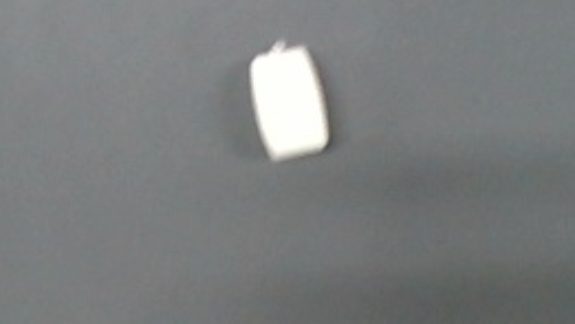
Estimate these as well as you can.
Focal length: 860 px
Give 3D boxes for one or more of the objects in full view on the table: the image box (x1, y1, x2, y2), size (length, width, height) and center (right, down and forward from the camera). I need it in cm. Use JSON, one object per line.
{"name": "small white plastic object", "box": [251, 42, 330, 161], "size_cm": [6.5, 4.1, 2.5], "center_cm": [0.1, -3.6, 51.8]}

